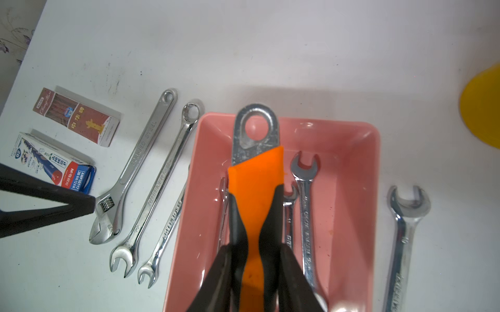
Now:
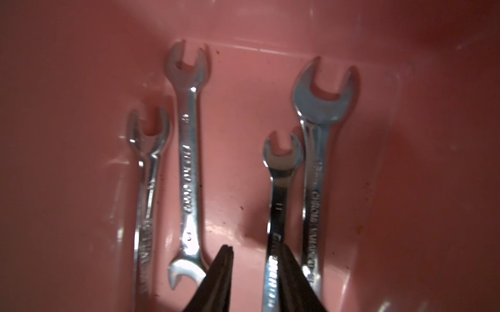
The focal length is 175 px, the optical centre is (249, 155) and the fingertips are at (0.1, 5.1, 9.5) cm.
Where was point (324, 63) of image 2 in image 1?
[303, 153]
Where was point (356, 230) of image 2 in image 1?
[329, 232]
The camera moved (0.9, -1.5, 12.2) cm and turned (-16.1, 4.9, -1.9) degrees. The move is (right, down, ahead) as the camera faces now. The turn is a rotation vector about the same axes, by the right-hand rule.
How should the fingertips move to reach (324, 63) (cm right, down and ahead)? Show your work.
Same point in image 1: (303, 153)
Lens distortion: small, but non-square pixels can throw off triangulation
Depth ≈ 9.7 cm
Right of the camera ≈ 4.1 cm
Down from the camera ≈ -4.8 cm
Offset = (right, down, depth) − fingertips = (4.1, -4.8, 9.7) − (0.1, 5.1, 9.5) = (4.0, -9.9, 0.2) cm
Is that point where the fingertips would close? no
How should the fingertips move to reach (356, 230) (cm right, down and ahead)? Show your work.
Same point in image 1: (329, 232)
Lens distortion: small
Without the rotation = (329, 232) rotated by (16.1, -4.9, 1.9) degrees = (305, 179)
Disparity in x = 305 − 356 = -51 px
Pixels from centre = 305 − 249 = 56 px
Depth = (focal length × move right − pixels from centre × move ahead) / disparity = (175 × 0.9 − 56 × 12.2) / (-51) = (157.5 − 683.2) / (-51) = -525.7 / (-51) = 10.3 cm
Right of the camera ≈ 6.3 cm
Down from the camera ≈ 4.1 cm
Offset = (right, down, depth) − fingertips = (6.3, 4.1, 10.3) − (0.1, 5.1, 9.5) = (6.2, -1.0, 0.8) cm
Is that point where the fingertips would close? no
